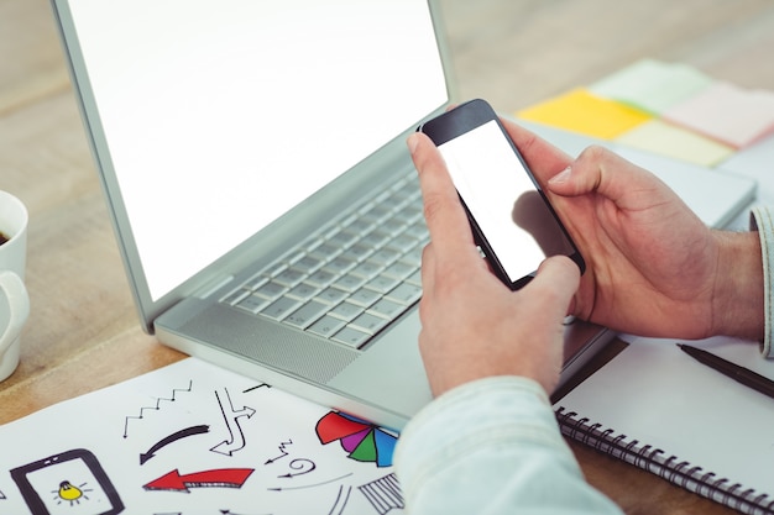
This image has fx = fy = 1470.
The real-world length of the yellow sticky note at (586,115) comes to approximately 113 mm.
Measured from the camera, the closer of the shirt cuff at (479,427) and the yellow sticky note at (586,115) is the shirt cuff.
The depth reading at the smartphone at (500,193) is 904 mm.
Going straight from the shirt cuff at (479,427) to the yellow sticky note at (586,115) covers 542 mm.
